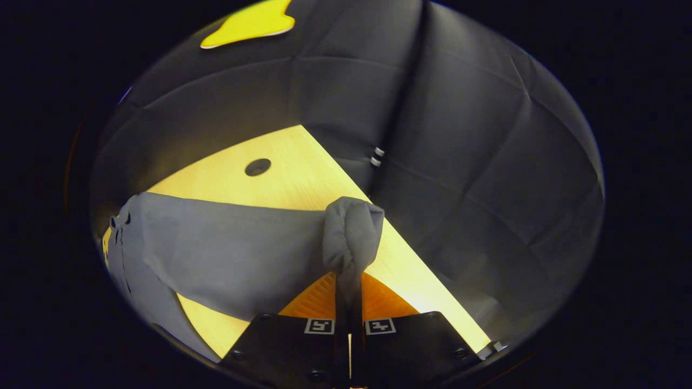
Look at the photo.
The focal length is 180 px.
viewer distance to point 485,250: 15.4 inches
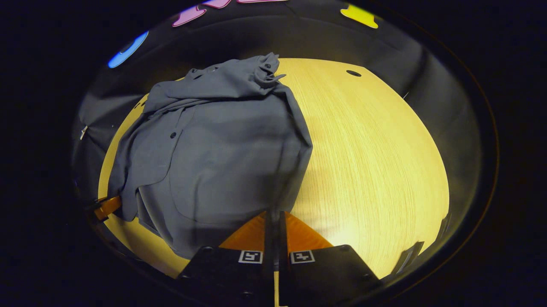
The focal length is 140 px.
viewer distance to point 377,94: 10.1 inches
